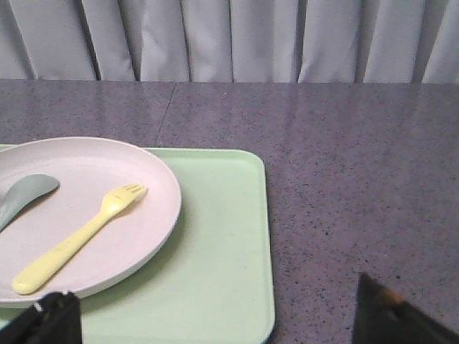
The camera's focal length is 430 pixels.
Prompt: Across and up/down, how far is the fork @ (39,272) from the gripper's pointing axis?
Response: 5.6 in left, then 4.3 in down.

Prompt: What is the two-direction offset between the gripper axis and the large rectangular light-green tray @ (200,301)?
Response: 0.3 in left, then 4.6 in down.

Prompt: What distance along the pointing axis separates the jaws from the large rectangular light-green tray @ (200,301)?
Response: 7.4 in.

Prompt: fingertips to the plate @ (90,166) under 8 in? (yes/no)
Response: No.

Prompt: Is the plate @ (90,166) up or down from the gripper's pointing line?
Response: Down.

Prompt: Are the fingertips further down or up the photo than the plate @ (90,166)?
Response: Down.

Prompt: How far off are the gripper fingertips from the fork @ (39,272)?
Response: 11.0 in.

